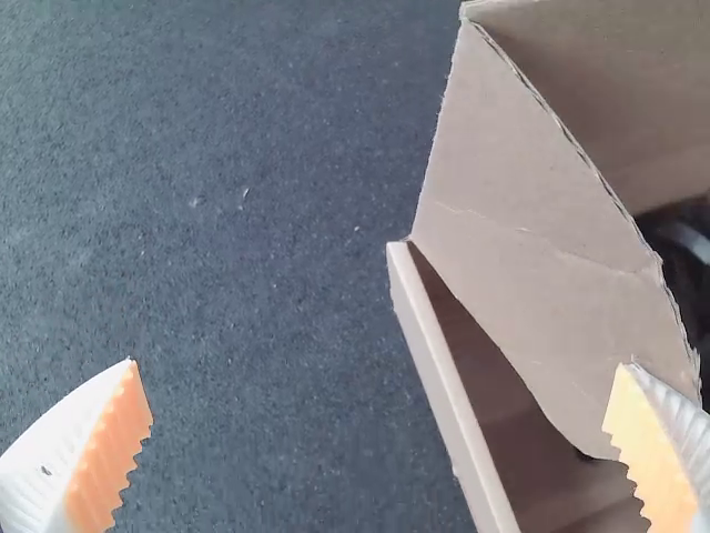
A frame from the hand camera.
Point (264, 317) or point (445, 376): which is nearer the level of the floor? point (264, 317)
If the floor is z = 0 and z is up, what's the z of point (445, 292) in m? ~0.090 metres
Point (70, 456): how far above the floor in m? ~0.184 metres
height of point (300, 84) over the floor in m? ~0.000 metres
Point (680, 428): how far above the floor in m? ~0.180 metres
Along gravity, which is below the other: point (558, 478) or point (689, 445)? point (558, 478)
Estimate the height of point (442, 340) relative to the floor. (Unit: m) ~0.090 metres
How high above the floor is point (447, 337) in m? ~0.091 metres
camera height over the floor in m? ~0.279 metres
